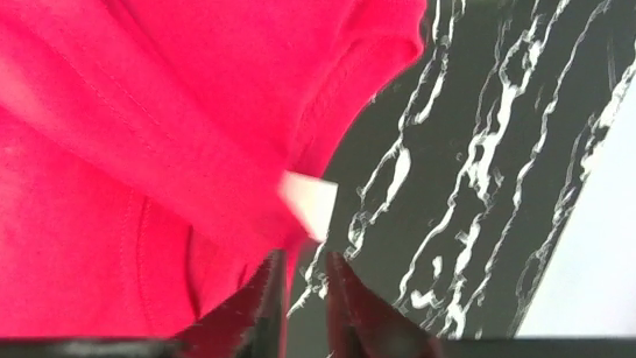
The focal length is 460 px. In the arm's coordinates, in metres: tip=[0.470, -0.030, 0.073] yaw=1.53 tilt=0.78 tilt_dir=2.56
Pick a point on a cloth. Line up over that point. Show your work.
Cloth: at (135, 70)
Spot straight below the gripper: (259, 228)
Gap right in the image ≈ -0.042 m
Gap up in the image ≈ 0.061 m
Image right, in the arm's axes = (cos(yaw), sin(yaw)) = (cos(1.53), sin(1.53)) = (0.041, 0.999)
Image up, in the arm's axes = (-sin(yaw), cos(yaw)) = (-0.999, 0.041)
Move = gap right × image right + gap up × image up = -0.042 × (0.041, 0.999) + 0.061 × (-0.999, 0.041) = (-0.063, -0.039) m
New position = tip + move = (0.470, -0.030) + (-0.063, -0.039) = (0.407, -0.069) m
Length of the move = √((-0.063)² + (-0.039)²) = 0.074 m
Lined up before the move (within 0.02 m)? 0.074 ≥ 0.02, so no
